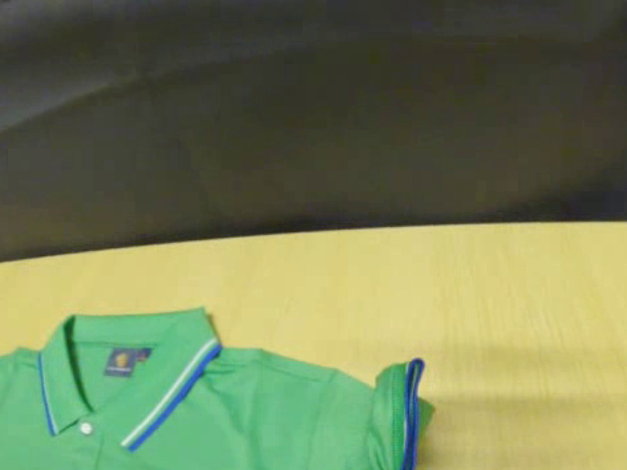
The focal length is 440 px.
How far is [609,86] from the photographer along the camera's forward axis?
24.1 cm

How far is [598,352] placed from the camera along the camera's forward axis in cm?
21.8

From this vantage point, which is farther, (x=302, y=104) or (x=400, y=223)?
(x=400, y=223)

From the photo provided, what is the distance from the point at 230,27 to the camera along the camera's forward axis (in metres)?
0.270

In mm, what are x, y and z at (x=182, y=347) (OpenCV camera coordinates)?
(-98, 88, 292)

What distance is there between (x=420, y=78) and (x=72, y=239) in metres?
0.422

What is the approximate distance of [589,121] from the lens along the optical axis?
10.48 inches

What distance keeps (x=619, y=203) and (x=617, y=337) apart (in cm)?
16.0

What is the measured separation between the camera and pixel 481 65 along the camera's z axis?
0.259 metres

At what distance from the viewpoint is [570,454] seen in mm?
168

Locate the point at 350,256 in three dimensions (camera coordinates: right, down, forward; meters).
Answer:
(0.030, 0.020, 0.352)

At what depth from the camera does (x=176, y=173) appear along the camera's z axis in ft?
1.220

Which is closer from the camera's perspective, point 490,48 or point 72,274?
point 490,48

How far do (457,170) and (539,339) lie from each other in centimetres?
16.4

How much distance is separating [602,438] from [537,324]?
0.332ft

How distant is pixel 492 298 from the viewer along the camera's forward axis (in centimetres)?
28.1

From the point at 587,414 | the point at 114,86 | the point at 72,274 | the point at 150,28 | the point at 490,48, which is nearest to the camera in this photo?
the point at 587,414

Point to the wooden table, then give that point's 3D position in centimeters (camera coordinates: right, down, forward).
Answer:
(602, 446), at (15.4, 12.7, 16.5)
